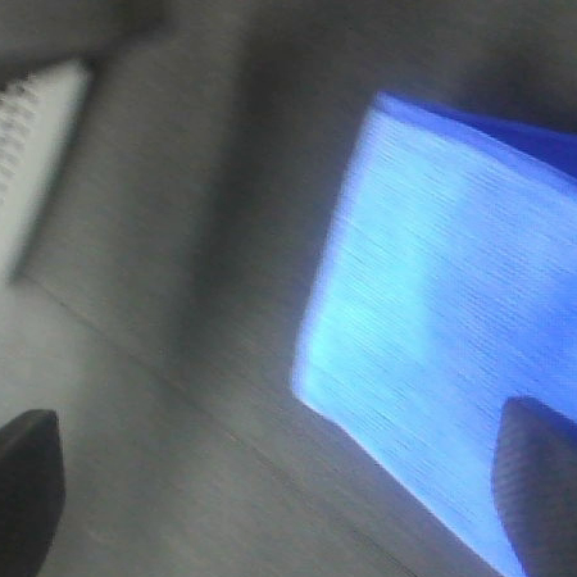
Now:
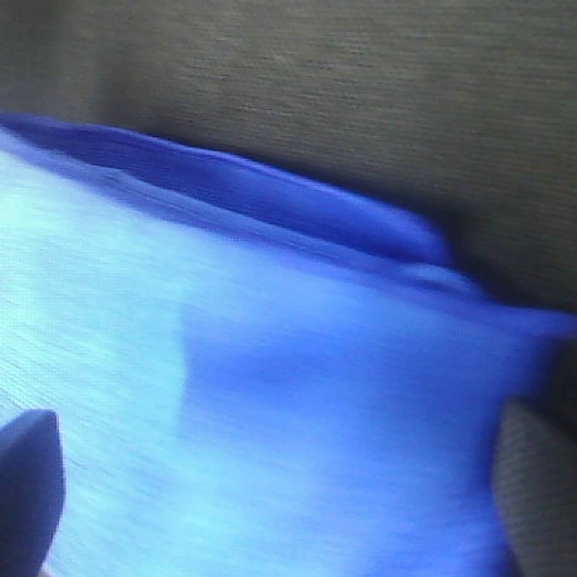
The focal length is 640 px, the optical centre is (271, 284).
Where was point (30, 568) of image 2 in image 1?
on the gripper
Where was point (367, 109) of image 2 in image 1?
out of view
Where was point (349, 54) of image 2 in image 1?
out of view
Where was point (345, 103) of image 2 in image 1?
out of view
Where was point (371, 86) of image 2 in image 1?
out of view
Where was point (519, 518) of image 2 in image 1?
on the gripper
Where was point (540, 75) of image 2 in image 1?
out of view
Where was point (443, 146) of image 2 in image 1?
out of view
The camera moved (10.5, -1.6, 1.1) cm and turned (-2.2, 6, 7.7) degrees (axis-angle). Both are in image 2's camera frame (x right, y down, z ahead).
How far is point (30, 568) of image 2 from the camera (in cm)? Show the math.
Same point in image 1: it moves with the camera, so can't triangulate
Estimated depth ≈ 10.5 cm
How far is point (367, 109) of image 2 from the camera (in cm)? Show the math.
Same point in image 1: out of view, so can't triangulate
Estimated depth ≈ 12.8 cm
